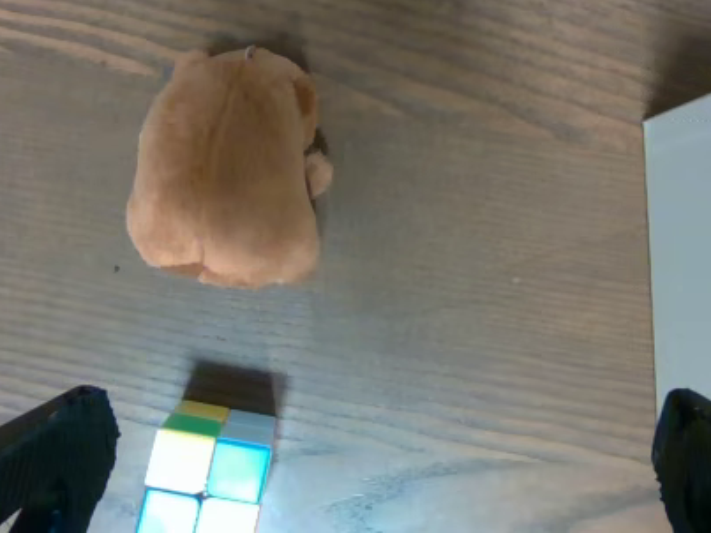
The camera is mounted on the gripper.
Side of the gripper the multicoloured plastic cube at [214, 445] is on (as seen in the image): left
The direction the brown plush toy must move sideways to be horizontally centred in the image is right.
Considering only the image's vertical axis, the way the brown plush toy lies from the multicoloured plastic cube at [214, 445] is up.
